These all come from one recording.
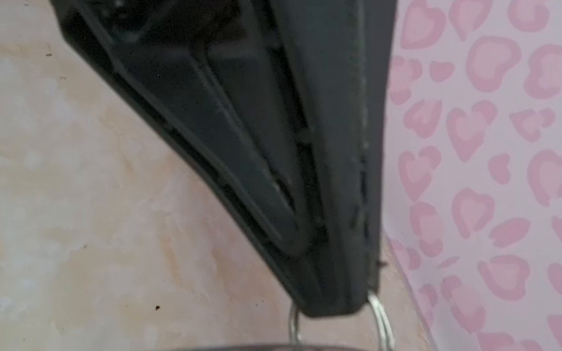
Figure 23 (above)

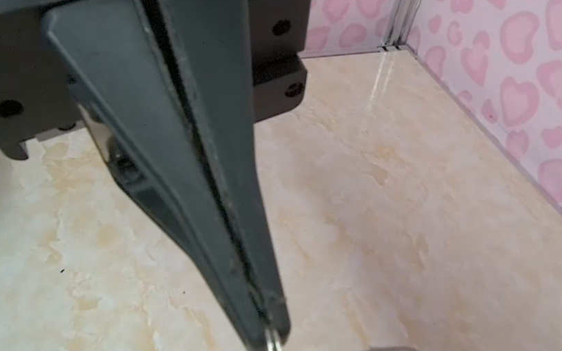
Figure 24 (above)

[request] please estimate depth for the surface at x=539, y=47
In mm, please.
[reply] The camera's distance to the surface at x=539, y=47 comes out to 643 millimetres.
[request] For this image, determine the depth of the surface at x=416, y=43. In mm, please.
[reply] In this image, the depth of the surface at x=416, y=43 is roughly 885 millimetres.
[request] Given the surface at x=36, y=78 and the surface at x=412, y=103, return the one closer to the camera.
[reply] Between the surface at x=36, y=78 and the surface at x=412, y=103, the one more in the foreground is the surface at x=36, y=78.
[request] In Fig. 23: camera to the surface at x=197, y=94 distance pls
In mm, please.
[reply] In camera coordinates, the surface at x=197, y=94 has a depth of 97 millimetres.
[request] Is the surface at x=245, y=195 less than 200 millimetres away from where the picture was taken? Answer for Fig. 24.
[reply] Yep.
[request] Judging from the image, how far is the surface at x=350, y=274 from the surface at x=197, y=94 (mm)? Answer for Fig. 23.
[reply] As the crow flies, the surface at x=350, y=274 to the surface at x=197, y=94 is 46 millimetres.
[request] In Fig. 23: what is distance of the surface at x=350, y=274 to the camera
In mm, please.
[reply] Relative to the camera, the surface at x=350, y=274 sits at a depth of 80 millimetres.
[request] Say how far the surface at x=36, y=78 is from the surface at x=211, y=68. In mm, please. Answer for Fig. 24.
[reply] As the crow flies, the surface at x=36, y=78 to the surface at x=211, y=68 is 47 millimetres.
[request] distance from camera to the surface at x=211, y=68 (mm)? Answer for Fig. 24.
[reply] From where the picture was taken, the surface at x=211, y=68 is about 104 millimetres away.
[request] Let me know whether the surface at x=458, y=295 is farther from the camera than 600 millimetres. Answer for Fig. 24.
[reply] Nope.
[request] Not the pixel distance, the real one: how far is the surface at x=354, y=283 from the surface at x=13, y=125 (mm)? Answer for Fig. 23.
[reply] Between the surface at x=354, y=283 and the surface at x=13, y=125, the distance is 419 millimetres.
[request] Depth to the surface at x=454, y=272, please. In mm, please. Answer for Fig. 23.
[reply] Relative to the camera, the surface at x=454, y=272 sits at a depth of 648 millimetres.
